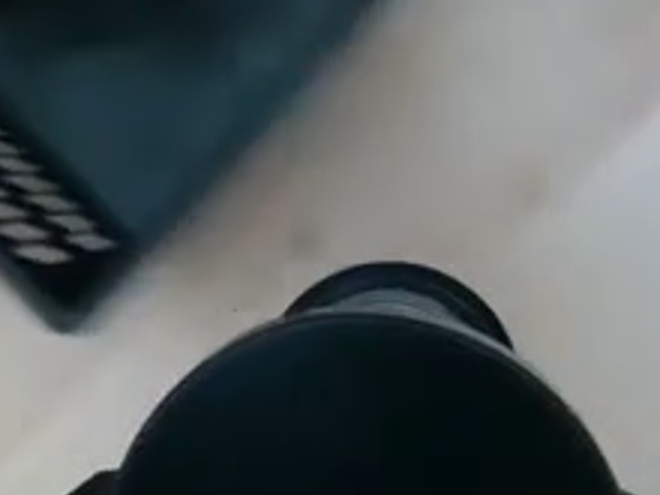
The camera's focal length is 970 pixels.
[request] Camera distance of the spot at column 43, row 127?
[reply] 243 mm
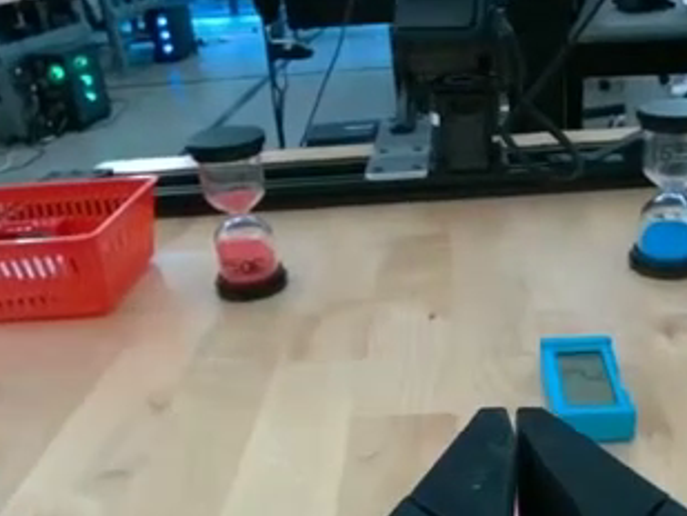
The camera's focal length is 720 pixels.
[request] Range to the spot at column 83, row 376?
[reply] 403 mm
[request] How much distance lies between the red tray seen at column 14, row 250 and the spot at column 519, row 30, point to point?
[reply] 680 mm
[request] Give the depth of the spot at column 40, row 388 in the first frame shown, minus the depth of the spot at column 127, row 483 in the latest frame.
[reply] -70 mm
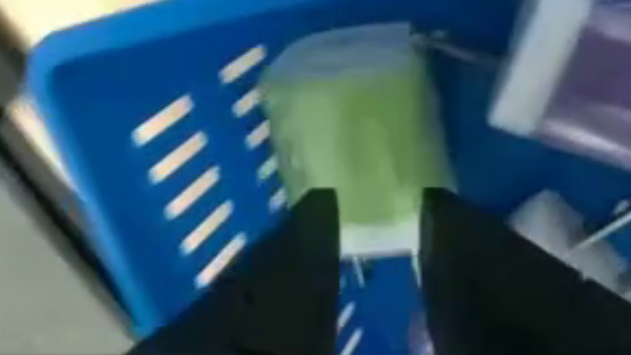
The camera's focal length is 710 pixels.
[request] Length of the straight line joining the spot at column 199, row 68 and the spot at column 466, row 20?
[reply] 50 mm
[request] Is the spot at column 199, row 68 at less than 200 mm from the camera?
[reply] yes
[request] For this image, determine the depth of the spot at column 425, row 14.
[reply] 128 mm
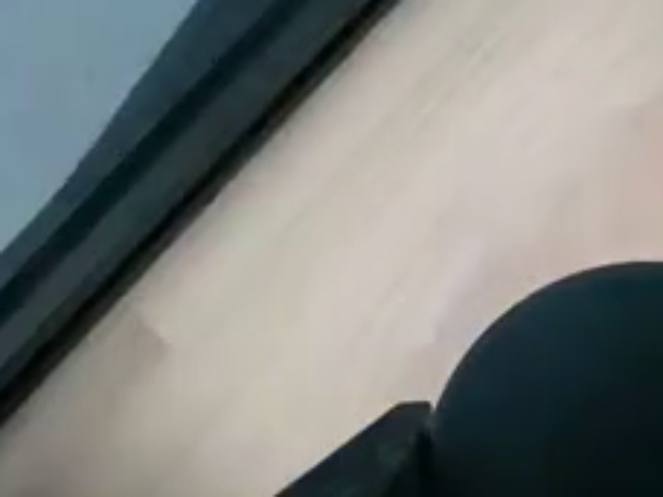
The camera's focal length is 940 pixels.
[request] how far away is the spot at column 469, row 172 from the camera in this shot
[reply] 229 mm
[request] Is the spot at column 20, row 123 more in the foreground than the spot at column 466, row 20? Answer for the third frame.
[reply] no
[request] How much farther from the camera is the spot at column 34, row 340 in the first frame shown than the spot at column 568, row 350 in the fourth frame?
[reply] 159 mm
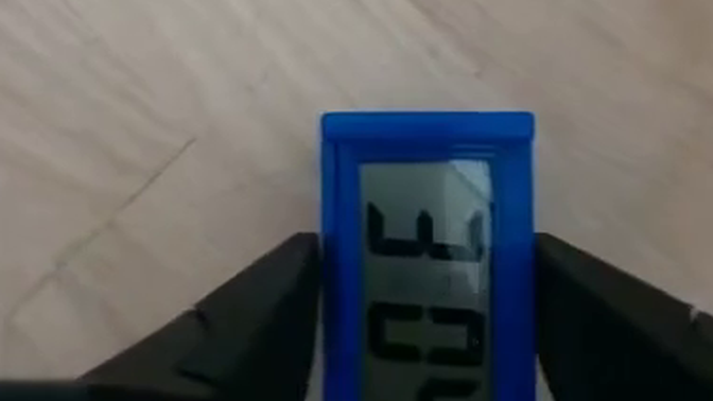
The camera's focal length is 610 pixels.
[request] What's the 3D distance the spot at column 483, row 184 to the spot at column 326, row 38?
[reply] 42 mm
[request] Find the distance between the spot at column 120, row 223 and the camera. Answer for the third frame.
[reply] 104 mm
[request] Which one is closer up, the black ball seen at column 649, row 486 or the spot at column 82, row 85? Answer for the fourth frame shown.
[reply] the black ball seen at column 649, row 486
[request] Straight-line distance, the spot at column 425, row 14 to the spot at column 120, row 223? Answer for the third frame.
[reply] 66 mm
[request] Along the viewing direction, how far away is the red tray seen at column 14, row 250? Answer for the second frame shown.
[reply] 448 mm
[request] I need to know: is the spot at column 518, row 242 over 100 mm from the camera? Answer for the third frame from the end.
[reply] no
